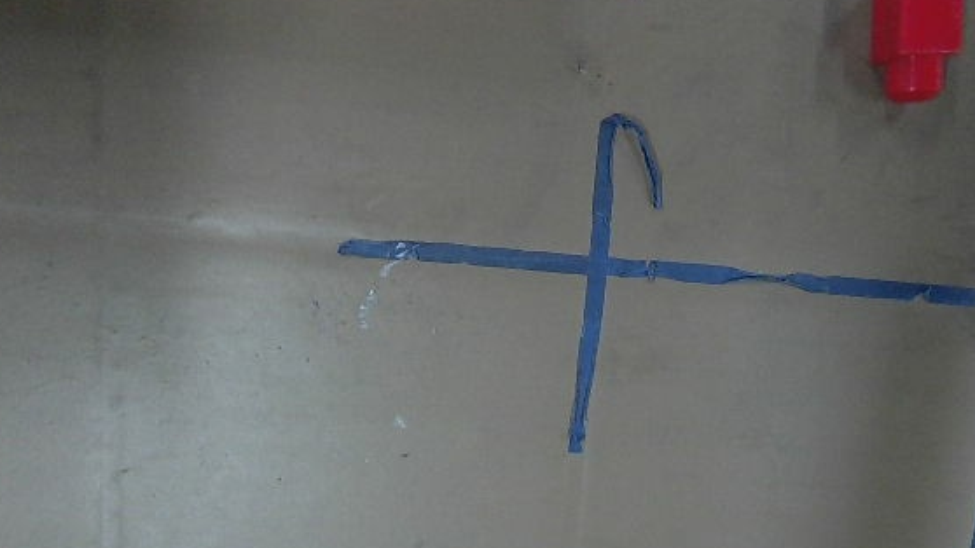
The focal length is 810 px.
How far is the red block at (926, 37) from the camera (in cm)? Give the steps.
Actual size ≈ 4.2 cm
Opposite edges: (871, 37), (963, 37)
Size in pixels = 963 - 871 = 92 px
Depth = focal length × actual size / size in pixels = 810 × 4.2 / 92 = 37.0 cm
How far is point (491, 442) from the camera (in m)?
0.440
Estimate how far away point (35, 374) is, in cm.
41.8
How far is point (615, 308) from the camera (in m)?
0.431
